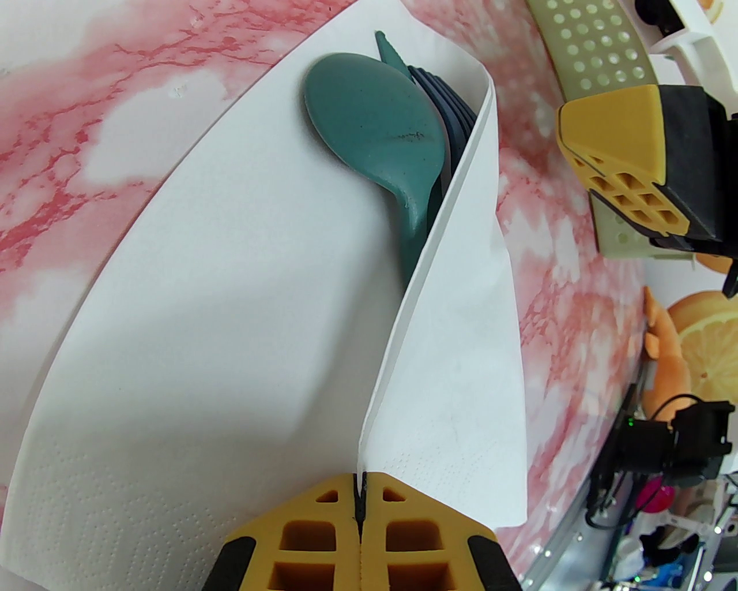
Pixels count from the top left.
How far is the surface at (x=189, y=543) from where the picture was taken?
A) 31.0 cm
B) 3.0 cm
C) 6.5 cm
D) 14.2 cm
C) 6.5 cm
I want the one farther from the camera, the surface at (x=411, y=248) or the surface at (x=124, y=329).
A) the surface at (x=411, y=248)
B) the surface at (x=124, y=329)
A) the surface at (x=411, y=248)
Check whether the distance from the camera to the slim dark teal plastic utensils at pixel (x=375, y=133) is below 20 cm.
A) No
B) Yes
B) Yes
